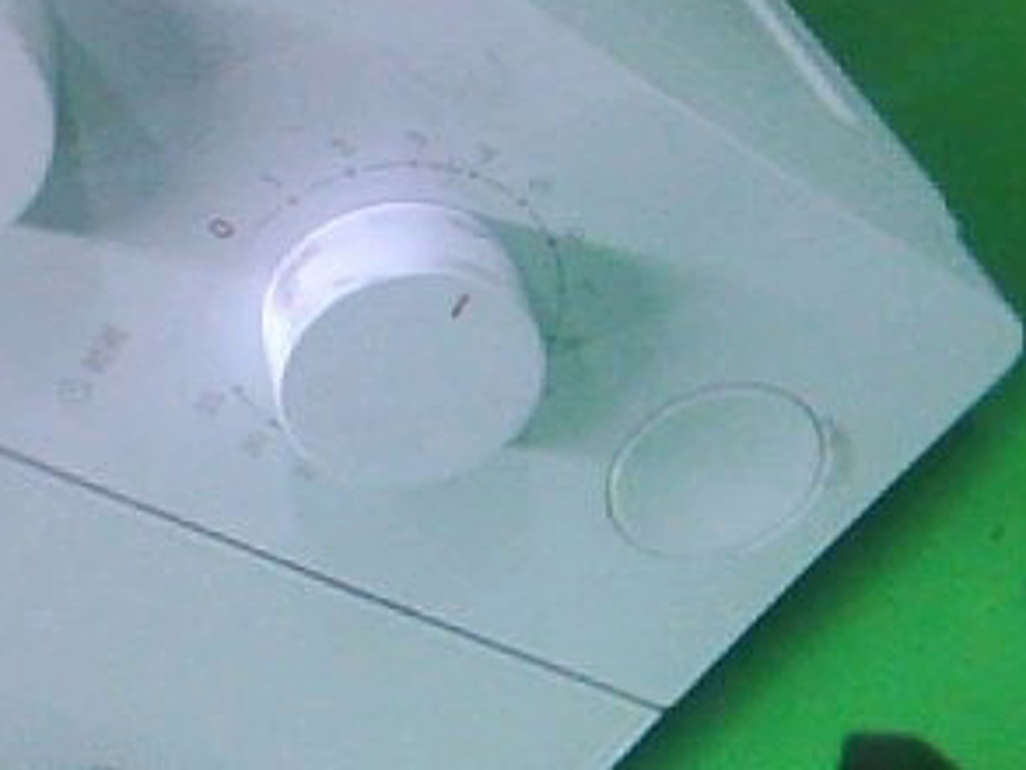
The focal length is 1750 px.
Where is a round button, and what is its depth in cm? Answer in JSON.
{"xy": [716, 474], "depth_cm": 26.6}
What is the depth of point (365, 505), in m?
0.255
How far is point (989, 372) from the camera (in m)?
0.267
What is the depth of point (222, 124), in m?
0.217
